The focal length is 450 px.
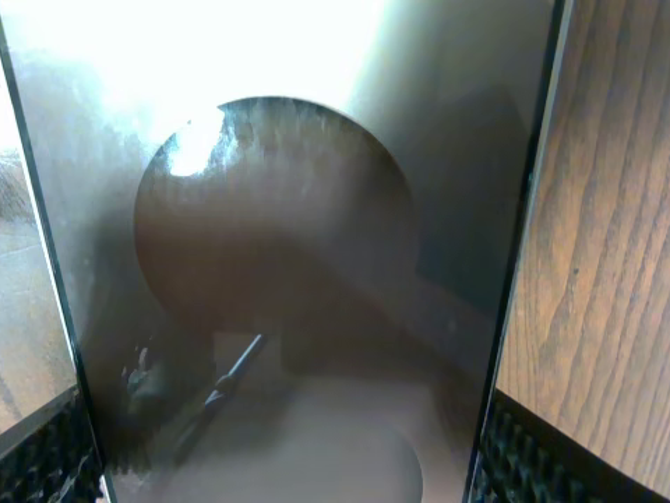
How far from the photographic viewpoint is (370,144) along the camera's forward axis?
0.068 meters

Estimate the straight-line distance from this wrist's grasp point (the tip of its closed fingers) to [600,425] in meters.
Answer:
0.287

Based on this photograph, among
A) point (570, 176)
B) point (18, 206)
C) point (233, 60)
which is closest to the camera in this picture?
point (233, 60)

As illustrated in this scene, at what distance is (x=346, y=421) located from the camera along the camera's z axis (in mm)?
86

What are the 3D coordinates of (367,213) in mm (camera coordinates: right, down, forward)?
(5, -6, 71)

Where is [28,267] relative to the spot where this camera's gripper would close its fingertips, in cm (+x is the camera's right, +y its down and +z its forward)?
(-11.3, -2.7, 7.5)

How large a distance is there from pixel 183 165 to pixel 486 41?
0.155ft

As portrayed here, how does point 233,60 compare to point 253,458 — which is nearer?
point 233,60

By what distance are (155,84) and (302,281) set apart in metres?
0.037

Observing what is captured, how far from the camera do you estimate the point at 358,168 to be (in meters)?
0.069

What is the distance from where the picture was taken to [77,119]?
0.210ft

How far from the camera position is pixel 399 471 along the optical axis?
90 millimetres

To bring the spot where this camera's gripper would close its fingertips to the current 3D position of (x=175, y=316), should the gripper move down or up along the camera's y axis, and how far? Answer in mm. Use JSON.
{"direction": "up", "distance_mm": 23}

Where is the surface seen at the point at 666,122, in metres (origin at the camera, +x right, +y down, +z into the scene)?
(0.136, -0.053, 0.198)

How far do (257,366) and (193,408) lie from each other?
0.63 inches

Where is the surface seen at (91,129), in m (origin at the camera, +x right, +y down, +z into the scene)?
(-0.036, -0.018, 0.064)

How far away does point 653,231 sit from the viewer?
0.748 ft

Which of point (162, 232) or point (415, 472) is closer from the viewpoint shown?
point (162, 232)

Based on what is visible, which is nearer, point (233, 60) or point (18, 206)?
point (233, 60)

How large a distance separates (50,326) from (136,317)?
0.142 m

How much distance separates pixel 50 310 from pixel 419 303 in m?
0.171

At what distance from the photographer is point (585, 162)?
20.0cm

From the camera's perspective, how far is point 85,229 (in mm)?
71

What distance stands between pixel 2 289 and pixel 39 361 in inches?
1.57

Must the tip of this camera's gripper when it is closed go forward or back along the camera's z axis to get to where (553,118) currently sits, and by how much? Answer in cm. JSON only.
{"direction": "forward", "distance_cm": 9.1}

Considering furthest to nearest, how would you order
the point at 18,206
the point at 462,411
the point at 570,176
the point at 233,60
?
the point at 570,176, the point at 18,206, the point at 462,411, the point at 233,60

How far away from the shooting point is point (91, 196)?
68 millimetres
